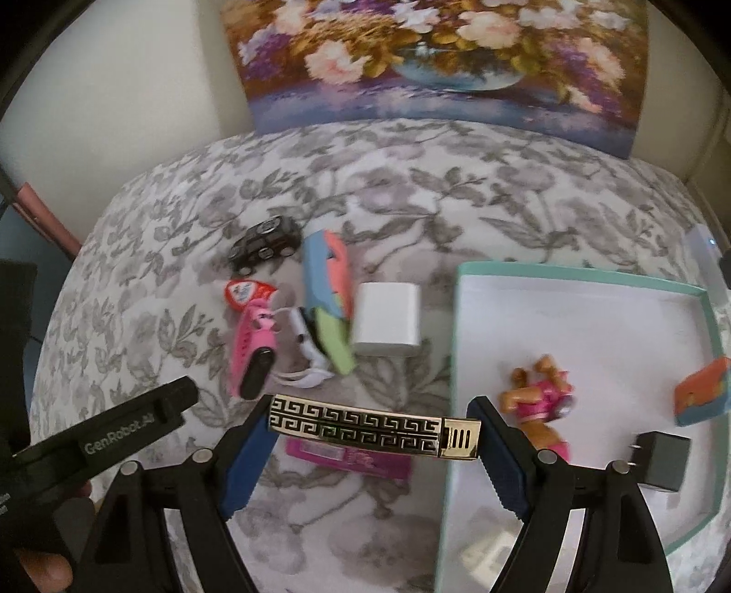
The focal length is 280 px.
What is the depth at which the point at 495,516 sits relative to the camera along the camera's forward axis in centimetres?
11.9

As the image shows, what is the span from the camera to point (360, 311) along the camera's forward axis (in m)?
0.176

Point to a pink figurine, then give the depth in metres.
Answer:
[543, 397], 0.128 metres

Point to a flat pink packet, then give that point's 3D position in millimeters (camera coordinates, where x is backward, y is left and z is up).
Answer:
(353, 460), at (-146, 7, -96)

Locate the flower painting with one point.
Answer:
(435, 55)

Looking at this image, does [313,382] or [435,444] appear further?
[313,382]

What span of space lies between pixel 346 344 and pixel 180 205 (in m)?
0.353

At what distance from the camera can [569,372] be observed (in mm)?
152

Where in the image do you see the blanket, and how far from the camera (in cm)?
(459, 191), 24.5 cm

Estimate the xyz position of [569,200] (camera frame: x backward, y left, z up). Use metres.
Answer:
(-0.225, -0.209, 0.105)

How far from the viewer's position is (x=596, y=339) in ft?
0.515

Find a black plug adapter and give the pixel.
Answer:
[662, 462]

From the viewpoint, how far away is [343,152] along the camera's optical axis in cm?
31.1

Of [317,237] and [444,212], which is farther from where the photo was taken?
[444,212]

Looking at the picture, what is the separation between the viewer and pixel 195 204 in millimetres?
327

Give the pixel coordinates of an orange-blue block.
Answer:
[704,395]

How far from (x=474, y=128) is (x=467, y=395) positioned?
1.070ft

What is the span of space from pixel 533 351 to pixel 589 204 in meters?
0.194

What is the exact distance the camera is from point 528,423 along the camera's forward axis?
0.124 m

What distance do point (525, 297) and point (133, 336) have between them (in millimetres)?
384

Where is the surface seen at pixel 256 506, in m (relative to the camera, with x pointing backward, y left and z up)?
(-0.145, 0.077, -0.143)

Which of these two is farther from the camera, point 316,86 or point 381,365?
point 316,86

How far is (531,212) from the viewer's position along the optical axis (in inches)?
8.80
